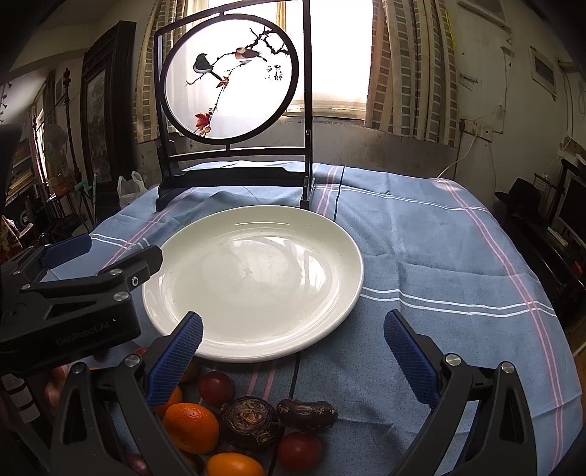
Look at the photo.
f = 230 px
| point (253, 371) camera range | 17.5cm |
| point (456, 215) camera range | 39.2cm |
| point (438, 378) camera range | 5.8cm |
| point (274, 439) camera range | 11.3cm |
| point (244, 412) camera range | 12.5cm |
| point (321, 334) camera range | 16.8cm |
| depth of point (290, 212) | 34.0cm |
| point (290, 212) distance from point (253, 371) | 23.3cm |
